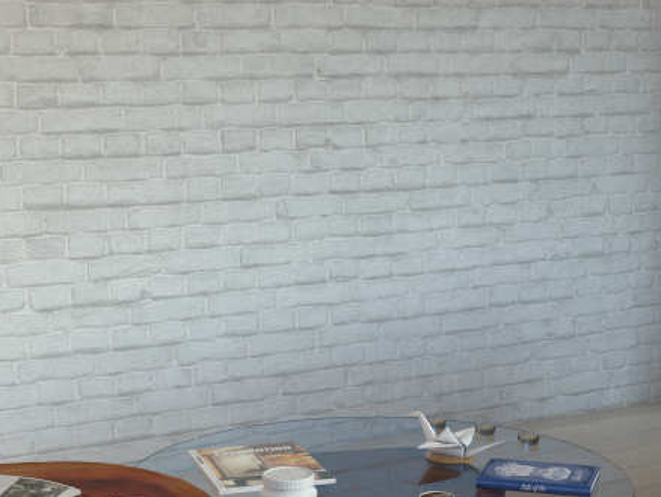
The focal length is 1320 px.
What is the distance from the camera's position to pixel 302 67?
14.0ft

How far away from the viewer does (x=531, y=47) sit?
473 centimetres

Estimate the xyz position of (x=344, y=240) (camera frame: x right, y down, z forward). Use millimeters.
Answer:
(46, -20, 4422)

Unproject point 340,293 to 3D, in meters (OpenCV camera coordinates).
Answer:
(0.03, 0.16, 4.43)

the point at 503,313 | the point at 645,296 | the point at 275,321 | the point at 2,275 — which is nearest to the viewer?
the point at 2,275

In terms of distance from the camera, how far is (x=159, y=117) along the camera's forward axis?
159 inches

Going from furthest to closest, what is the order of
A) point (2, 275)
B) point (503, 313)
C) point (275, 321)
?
point (503, 313) > point (275, 321) > point (2, 275)

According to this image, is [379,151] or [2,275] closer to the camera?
[2,275]

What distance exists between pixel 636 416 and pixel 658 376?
1.00ft

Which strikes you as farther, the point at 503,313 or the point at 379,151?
the point at 503,313

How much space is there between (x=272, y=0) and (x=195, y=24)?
0.91 feet

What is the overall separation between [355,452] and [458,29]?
2.02 m

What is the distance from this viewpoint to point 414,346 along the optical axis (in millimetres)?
4603

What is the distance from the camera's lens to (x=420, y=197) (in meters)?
4.56

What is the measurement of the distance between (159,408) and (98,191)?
0.71 meters

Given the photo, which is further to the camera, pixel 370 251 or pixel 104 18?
pixel 370 251

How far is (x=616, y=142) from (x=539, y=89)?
413mm

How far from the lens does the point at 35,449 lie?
3.93 meters

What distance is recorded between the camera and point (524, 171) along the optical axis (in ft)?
15.6

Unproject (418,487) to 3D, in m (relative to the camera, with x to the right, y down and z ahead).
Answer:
(0.18, 0.49, 2.70)

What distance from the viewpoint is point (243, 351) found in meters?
4.27

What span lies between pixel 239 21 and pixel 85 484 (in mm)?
1939

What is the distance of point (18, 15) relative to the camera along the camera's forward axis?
150 inches
